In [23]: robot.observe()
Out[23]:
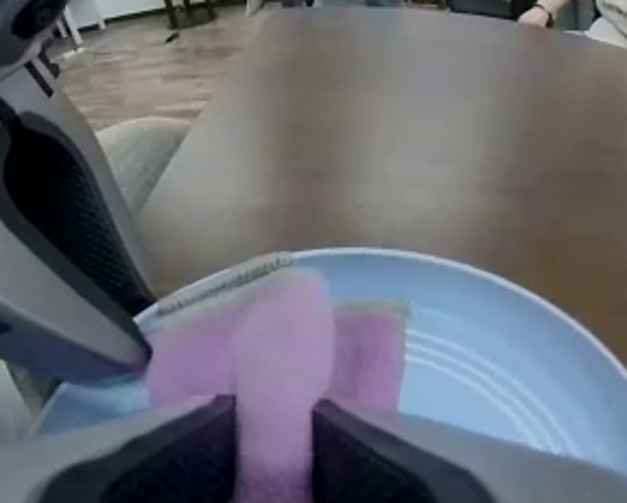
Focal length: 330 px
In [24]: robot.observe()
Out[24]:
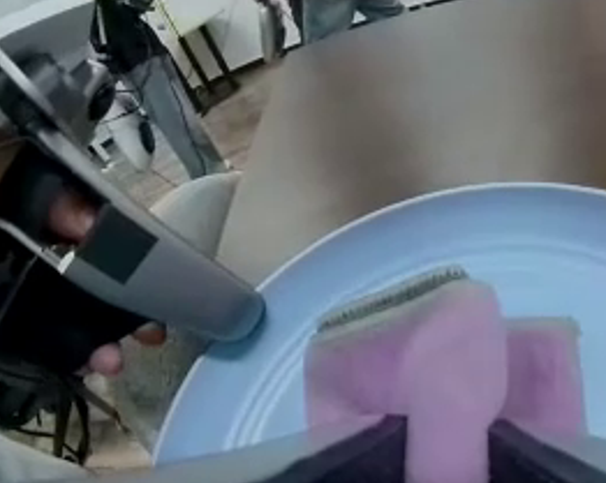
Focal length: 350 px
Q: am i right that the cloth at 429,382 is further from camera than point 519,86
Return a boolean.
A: false
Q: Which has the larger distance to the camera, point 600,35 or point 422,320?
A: point 600,35
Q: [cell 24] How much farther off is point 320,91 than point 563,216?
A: 28cm
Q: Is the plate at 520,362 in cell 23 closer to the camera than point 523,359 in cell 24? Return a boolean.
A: false
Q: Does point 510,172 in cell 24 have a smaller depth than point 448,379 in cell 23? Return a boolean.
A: false
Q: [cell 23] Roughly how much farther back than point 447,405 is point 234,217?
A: 7cm
